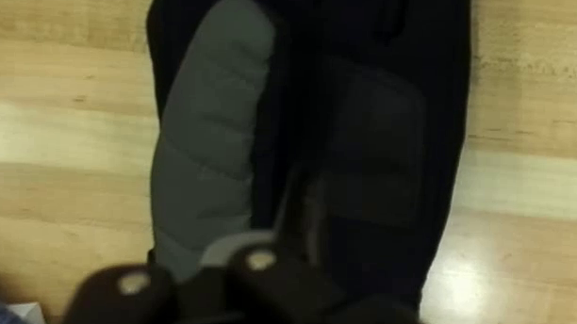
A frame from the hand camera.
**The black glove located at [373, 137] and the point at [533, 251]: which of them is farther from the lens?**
the point at [533, 251]

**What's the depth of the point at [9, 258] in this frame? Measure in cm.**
Around 34.0 centimeters.

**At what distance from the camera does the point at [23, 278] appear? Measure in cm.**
Maybe 34.3 centimeters.

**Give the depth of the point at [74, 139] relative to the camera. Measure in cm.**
31.3 centimeters from the camera.

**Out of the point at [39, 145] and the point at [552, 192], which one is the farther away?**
The point at [39, 145].

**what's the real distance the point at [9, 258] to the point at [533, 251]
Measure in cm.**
About 23.4 centimeters.

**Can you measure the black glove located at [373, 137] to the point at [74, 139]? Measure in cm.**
13.8 centimeters or so.

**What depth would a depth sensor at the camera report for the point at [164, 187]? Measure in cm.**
26.2 centimeters or so.

